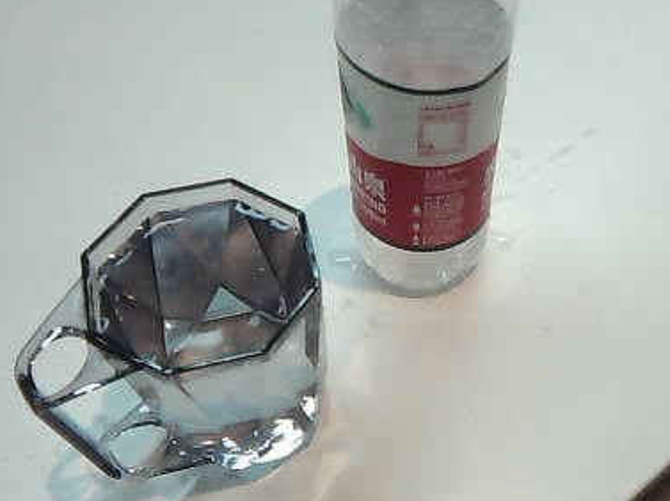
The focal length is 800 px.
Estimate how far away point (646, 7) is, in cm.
51.0
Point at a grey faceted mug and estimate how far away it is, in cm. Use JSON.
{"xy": [233, 363], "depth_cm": 26.1}
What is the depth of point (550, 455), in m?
0.349
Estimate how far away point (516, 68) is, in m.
0.479
